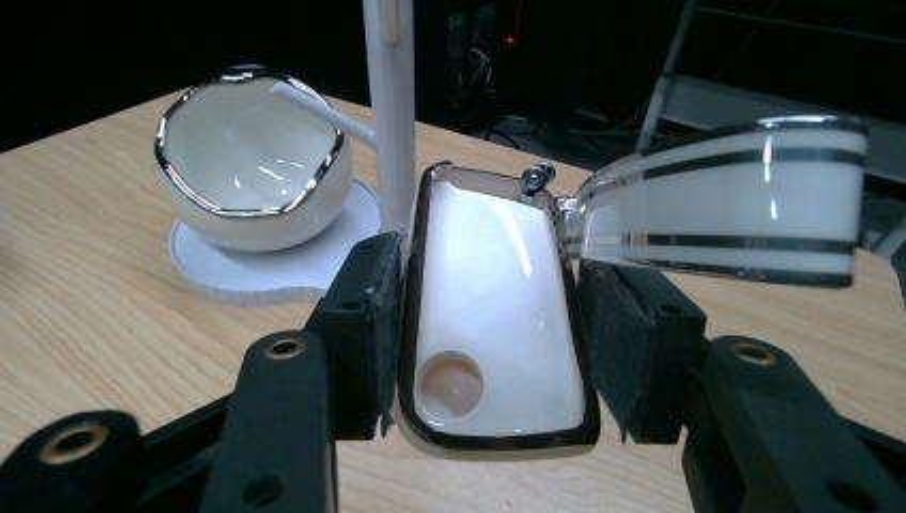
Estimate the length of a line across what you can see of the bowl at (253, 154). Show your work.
Real size ≈ 12.7 cm
Edges: (211, 80), (297, 242)
Apparent size = √((297 − 211)² + (242 − 80)²) = 183 px
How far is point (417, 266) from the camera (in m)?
0.10
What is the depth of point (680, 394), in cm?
7.4
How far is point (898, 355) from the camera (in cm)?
31.0
